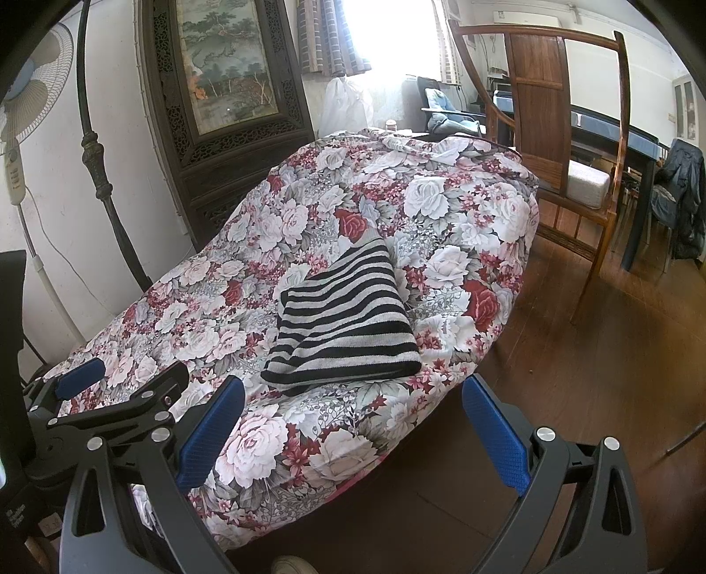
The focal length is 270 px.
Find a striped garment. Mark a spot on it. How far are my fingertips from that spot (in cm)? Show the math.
Where the fingertips would meet: pixel (354, 368), depth ≈ 12.9 cm
Striped garment: pixel (342, 323), depth ≈ 37.6 cm
Ahead = object depth - fingertip depth = 37.6 - 12.9 = 24.7 cm
Right of the fingertips ≈ -1.6 cm
Down from the fingertips ≈ 0.5 cm
Straight-line distance = sqrt(ahead^2 + right^2 + down^2) = sqrt(24.7^2 + (-1.6)^2 + 0.5^2) = 24.8 cm
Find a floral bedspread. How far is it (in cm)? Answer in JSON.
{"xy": [454, 212], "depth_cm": 41.3}
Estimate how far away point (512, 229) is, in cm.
37.2
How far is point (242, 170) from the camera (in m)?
0.863
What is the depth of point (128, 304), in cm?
86.2
